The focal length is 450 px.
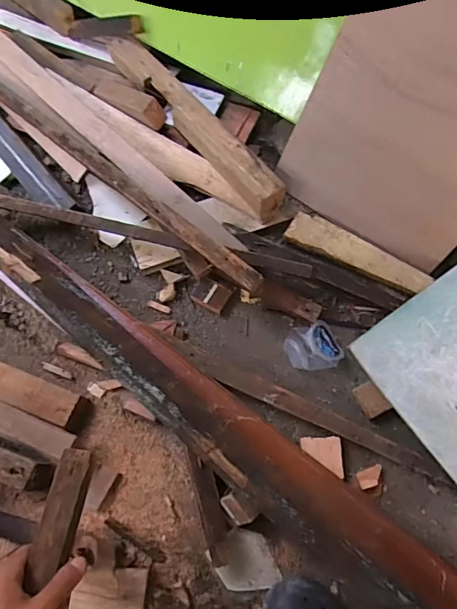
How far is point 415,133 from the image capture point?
0.665 metres

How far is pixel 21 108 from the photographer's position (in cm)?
87.9

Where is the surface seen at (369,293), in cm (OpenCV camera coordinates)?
(23.7, -1.9, 75.6)

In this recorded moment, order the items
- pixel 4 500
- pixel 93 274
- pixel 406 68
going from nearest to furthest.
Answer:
pixel 406 68 → pixel 4 500 → pixel 93 274

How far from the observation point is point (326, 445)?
2.225 ft

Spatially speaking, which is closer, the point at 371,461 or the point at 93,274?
the point at 371,461

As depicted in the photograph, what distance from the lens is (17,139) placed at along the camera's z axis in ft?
2.911

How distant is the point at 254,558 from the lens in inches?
24.97

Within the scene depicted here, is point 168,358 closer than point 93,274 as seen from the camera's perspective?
Yes

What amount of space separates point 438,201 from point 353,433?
1.259 ft

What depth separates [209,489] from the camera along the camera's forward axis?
0.642m

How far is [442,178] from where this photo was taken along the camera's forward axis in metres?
0.683

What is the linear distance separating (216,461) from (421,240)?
485 millimetres

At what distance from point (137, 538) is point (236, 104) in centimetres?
80.8

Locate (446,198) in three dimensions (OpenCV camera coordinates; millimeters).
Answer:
(338, -165, 695)

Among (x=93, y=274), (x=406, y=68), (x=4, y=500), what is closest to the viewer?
(x=406, y=68)

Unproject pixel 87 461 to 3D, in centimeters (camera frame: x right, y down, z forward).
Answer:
(-15.5, 17.3, 49.4)

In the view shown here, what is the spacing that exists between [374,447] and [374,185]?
41.6cm

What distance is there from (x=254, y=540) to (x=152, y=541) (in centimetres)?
14.9

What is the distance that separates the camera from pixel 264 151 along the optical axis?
90.0 cm

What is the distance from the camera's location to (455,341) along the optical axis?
2.251 ft

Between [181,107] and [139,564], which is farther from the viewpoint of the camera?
[181,107]

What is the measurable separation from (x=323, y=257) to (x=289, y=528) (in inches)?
17.31
